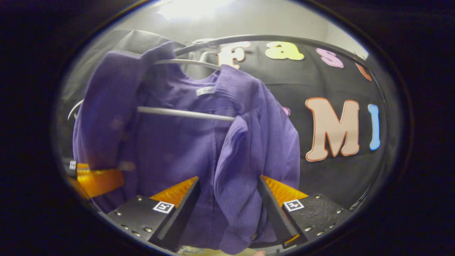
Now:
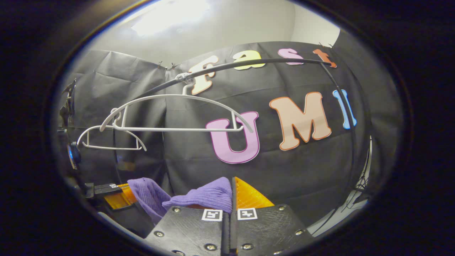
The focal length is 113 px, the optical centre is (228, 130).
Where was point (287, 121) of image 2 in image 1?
[321, 127]
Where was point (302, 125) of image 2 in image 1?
[335, 136]
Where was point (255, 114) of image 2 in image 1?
[286, 111]
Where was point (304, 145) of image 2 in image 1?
[330, 159]
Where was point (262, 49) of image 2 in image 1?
[300, 44]
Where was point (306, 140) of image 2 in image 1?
[335, 154]
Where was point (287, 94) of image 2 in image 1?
[325, 96]
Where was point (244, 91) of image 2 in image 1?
[276, 82]
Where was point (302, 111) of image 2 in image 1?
[338, 119]
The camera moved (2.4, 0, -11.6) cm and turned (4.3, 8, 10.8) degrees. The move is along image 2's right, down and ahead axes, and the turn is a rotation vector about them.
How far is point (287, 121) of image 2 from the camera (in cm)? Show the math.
Same point in image 1: (321, 127)
Lens distortion: too large to triangulate
Depth: about 51.9 cm
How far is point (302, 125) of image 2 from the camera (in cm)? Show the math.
Same point in image 1: (335, 136)
Lens distortion: too large to triangulate
Depth: about 49.6 cm
